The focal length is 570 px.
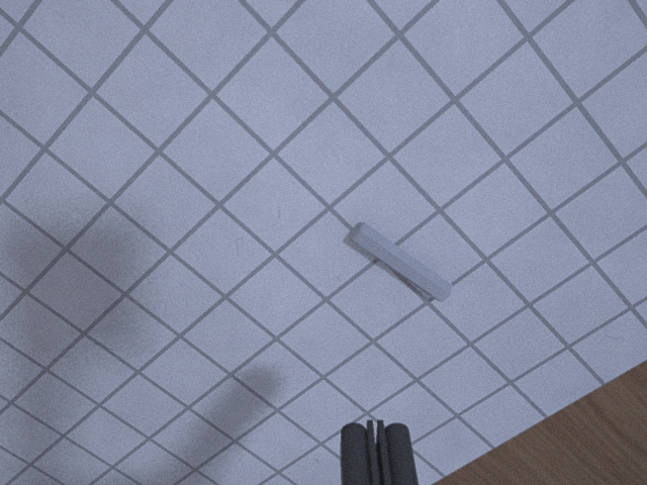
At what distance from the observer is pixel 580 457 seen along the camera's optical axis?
1.098m

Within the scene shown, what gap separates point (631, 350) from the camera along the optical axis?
0.605ft

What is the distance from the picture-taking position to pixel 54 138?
0.151 meters

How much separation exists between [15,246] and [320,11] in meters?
0.112

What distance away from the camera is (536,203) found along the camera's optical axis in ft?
0.526

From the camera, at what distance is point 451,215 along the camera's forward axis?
0.162m

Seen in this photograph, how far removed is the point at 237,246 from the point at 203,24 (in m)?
0.062

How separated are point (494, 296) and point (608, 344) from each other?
0.042m

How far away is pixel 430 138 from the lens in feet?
0.497

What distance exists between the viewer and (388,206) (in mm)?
161

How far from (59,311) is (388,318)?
0.105 m

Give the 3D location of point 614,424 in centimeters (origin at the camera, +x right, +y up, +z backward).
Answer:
(53.5, -33.6, -105.8)

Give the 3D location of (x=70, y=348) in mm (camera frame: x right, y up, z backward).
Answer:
(-84, -35, -185)

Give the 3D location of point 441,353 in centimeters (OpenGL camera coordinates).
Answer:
(3.8, -3.6, -18.5)

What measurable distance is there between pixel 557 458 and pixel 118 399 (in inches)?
43.43

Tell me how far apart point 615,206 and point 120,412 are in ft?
0.567

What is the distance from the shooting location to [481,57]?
142 mm

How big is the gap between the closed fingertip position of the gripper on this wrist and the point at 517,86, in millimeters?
94

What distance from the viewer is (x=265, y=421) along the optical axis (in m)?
0.200
